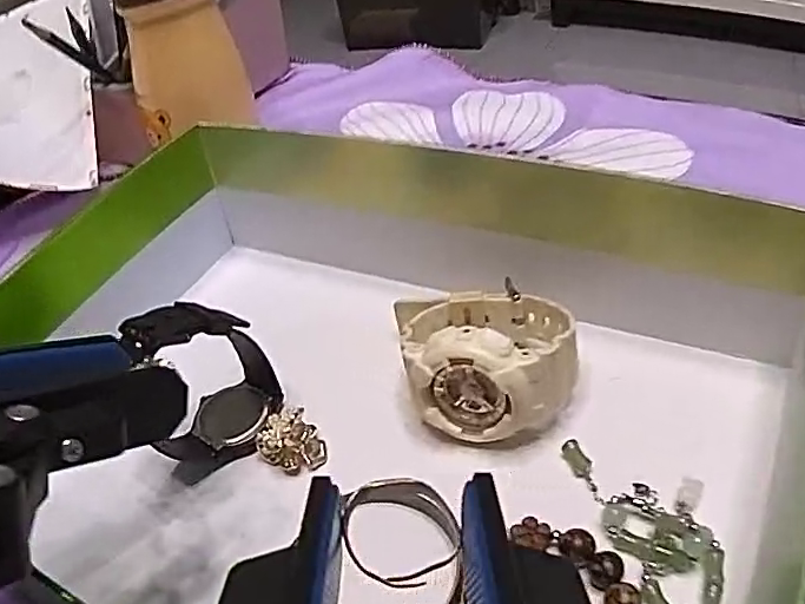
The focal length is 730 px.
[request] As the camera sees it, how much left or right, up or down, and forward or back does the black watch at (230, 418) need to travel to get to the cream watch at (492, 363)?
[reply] 0.095 meters right, 0.024 meters up, 0.040 meters back
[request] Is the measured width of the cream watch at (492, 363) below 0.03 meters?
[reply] nope
